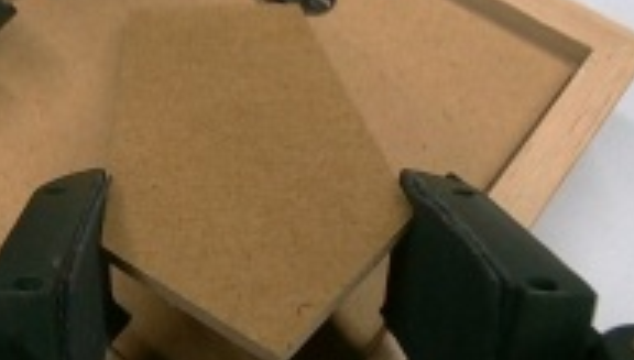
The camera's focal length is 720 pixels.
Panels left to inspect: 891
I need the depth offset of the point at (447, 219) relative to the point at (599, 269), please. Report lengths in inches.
-3.2 inches

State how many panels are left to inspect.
891 panels

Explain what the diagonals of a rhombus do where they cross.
They bisect each other at right angles.

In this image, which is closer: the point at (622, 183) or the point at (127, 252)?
The point at (127, 252)

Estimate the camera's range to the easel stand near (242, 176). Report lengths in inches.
3.7 inches

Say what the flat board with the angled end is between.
Two dark gripper jaws

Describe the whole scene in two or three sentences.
Two dark gripper jaws sit on either side of a flat brown fiberboard piece with an angled end. Behind it is a larger brown panel set inside a light wooden frame. A pale surface shows at the right.

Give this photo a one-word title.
Fiberboard

